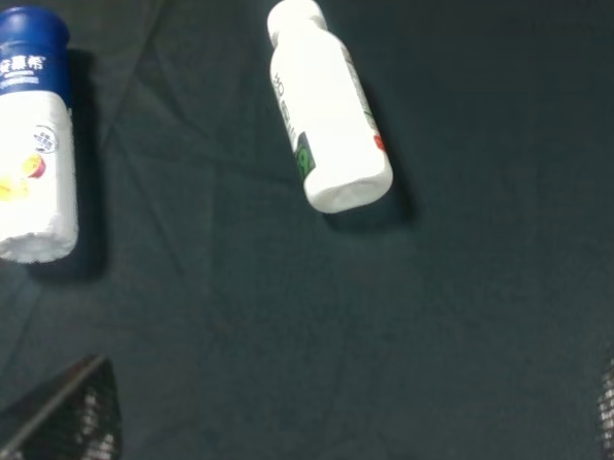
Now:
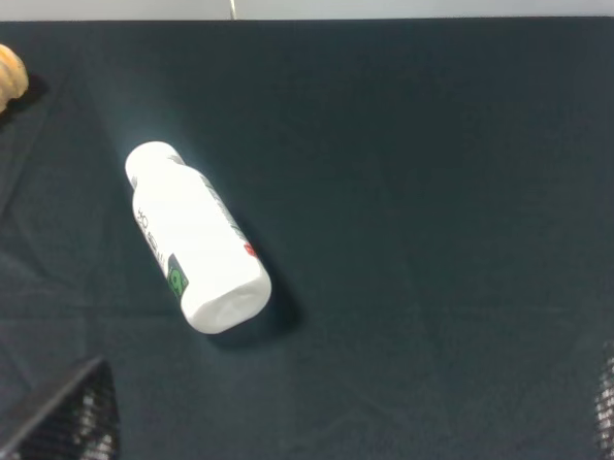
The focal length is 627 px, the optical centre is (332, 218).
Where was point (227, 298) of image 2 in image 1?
[349, 187]
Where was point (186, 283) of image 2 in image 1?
[313, 165]
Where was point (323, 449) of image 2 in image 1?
[412, 343]
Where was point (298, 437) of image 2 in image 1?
[392, 328]
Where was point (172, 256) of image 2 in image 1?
[303, 134]
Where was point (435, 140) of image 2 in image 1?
[600, 40]
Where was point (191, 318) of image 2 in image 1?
[311, 196]
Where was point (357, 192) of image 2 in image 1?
[498, 87]
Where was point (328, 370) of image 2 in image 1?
[431, 272]
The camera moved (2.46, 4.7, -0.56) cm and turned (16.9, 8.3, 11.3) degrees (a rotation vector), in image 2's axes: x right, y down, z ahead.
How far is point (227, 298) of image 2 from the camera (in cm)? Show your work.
Match in image 1: (349, 187)
Lens distortion: small
Corrected for the turn = (349, 187) rotated by (-16.9, -8.3, -11.3) degrees = (269, 381)
Shift in y = 381 − 298 = 83 px
Pixels from centre = 381 − 218 = 163 px
Depth = (focal length × move down − pixels from centre × move ahead) / shift = (627 × 4.7 − 163 × (-0.56)) / 83 = (2946.9 − (-91.28)) / 83 = 3038.18 / 83 = 36.6 cm
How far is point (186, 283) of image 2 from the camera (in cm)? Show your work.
Match in image 1: (313, 165)
Lens distortion: small
Corrected for the turn = (313, 165) rotated by (-16.9, -8.3, -11.3) degrees = (228, 366)
Shift in y = 366 − 283 = 83 px
Pixels from centre = 366 − 218 = 148 px
Depth = (focal length × move down − pixels from centre × move ahead) / shift = (627 × 4.7 − 148 × (-0.56)) / 83 = (2946.9 − (-82.88)) / 83 = 3029.78 / 83 = 36.5 cm
